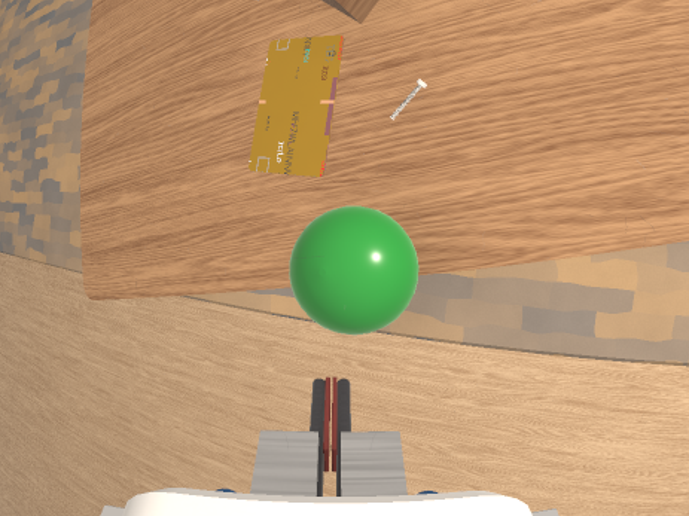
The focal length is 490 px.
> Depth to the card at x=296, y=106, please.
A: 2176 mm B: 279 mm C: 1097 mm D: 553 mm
B: 279 mm
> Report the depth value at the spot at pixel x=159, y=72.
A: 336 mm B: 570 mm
A: 336 mm
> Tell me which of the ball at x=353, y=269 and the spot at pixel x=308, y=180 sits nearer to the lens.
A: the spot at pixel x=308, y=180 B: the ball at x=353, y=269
B: the ball at x=353, y=269
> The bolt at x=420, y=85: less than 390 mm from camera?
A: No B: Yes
B: Yes
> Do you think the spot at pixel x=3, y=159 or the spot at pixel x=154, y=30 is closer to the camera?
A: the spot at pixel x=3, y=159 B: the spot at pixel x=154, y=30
B: the spot at pixel x=154, y=30
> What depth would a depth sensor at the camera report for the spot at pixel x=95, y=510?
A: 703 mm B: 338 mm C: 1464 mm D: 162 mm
C: 1464 mm
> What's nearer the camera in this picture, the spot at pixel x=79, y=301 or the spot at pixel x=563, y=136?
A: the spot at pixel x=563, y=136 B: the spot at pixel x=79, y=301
A: the spot at pixel x=563, y=136
